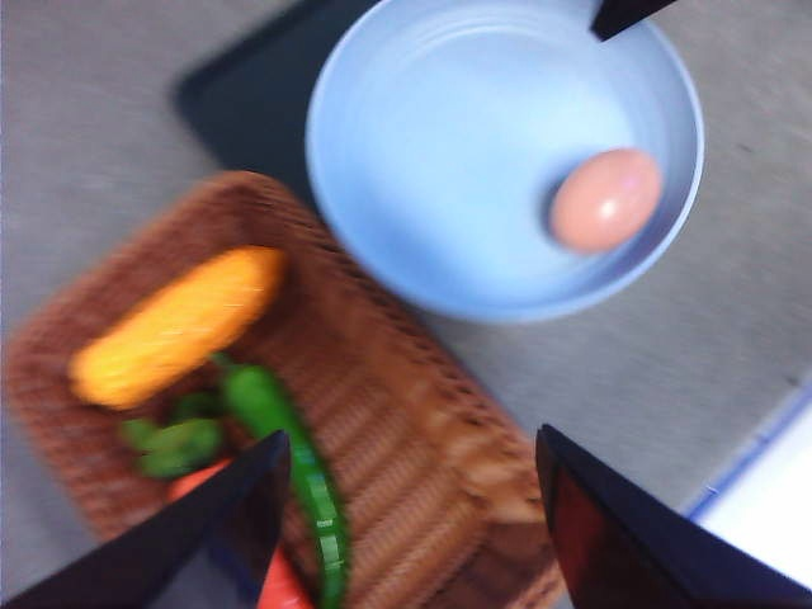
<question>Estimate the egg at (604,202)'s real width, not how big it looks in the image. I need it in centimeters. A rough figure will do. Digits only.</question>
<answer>6</answer>
